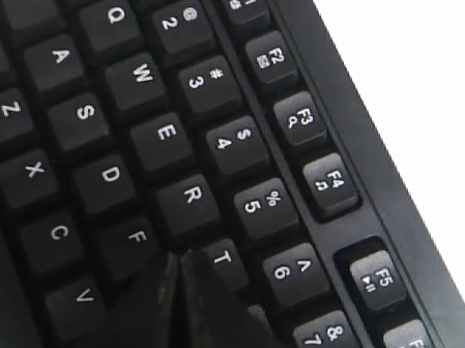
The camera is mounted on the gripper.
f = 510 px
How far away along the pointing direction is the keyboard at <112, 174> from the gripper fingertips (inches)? 1.3 inches from the fingertips.
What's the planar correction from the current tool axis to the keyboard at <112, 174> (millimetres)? It's 18 millimetres to the left and 24 millimetres up in the gripper's frame.
